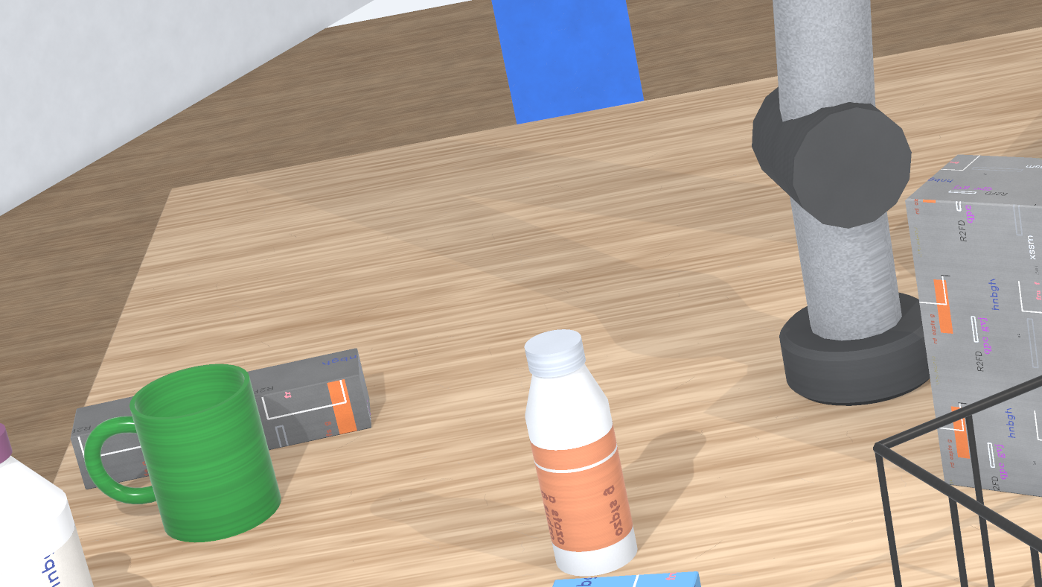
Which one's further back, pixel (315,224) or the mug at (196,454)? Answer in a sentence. Pixel (315,224) is deeper.
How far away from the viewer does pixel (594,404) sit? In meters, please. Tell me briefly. Approximately 1.21 metres.
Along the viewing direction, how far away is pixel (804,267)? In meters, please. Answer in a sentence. The depth is 1.37 metres.
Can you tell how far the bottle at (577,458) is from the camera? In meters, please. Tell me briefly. Looks like 1.22 metres.
